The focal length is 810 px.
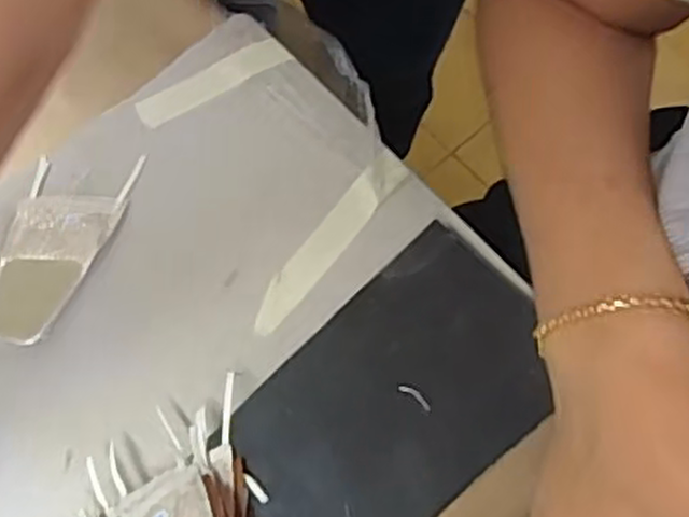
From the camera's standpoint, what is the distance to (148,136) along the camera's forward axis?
470 millimetres

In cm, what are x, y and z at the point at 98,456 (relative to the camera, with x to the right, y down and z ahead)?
(-12.8, 10.2, 41.4)

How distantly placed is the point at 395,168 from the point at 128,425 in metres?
0.204

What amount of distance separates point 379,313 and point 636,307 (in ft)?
0.491

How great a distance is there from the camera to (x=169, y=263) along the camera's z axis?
446mm

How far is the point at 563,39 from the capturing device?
1.177 ft

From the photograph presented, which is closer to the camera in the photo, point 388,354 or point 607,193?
point 607,193

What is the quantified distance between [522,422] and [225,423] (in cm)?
14.2

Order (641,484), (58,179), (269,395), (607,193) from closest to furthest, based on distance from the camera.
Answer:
(641,484)
(607,193)
(269,395)
(58,179)

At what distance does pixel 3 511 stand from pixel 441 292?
0.818ft

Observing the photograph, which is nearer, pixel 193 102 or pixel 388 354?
pixel 388 354

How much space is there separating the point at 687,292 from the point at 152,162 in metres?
0.292

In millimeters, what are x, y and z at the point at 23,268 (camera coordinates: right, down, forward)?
(-178, 6, 432)

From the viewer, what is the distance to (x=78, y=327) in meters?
0.434

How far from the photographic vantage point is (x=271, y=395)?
0.407 meters

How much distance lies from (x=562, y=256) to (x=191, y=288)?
20.7cm

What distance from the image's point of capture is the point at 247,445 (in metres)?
0.399

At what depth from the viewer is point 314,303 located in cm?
44.5

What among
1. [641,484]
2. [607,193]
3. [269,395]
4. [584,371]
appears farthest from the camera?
[269,395]

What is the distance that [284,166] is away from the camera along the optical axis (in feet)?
1.536

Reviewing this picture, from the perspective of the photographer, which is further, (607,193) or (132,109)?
(132,109)

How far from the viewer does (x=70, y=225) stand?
0.445 meters

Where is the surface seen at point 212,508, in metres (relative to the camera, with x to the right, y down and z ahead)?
(-0.060, 0.112, 0.366)
